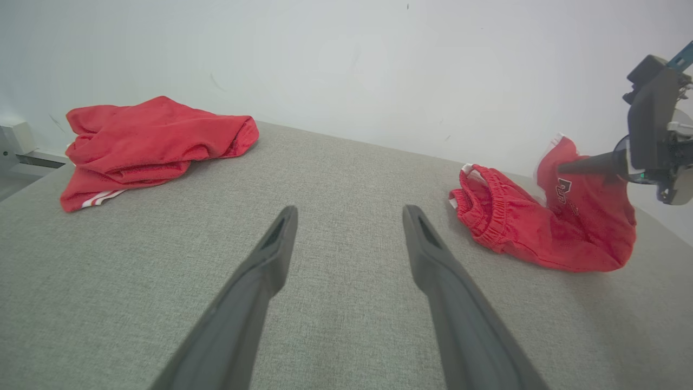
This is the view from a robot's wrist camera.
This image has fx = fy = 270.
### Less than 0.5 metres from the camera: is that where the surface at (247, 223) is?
Yes

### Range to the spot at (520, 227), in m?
0.28

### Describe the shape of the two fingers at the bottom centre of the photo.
They are long and straight, narrowing towards rounded tips.

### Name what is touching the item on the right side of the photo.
a dark mechanical gripper

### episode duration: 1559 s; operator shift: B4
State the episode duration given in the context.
1559 s

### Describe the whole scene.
Two crumpled red pieces of clothing with white trim lie on a grey surface in front of a plain white wall. A dark mechanical gripper reaches in from the right to the one on that side, while two grey fingers point in from the bottom edge.

